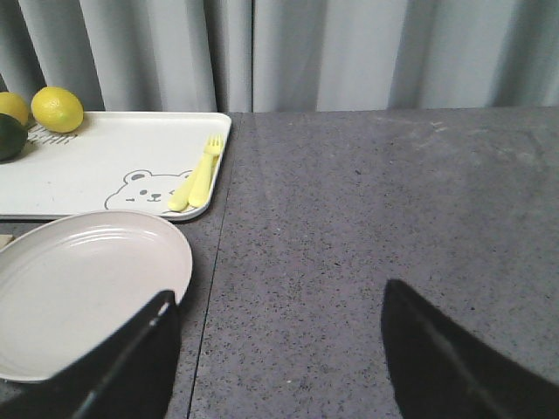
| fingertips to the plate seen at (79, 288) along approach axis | 25.8 cm |
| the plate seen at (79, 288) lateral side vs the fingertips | left |
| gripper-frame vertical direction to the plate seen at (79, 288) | down |
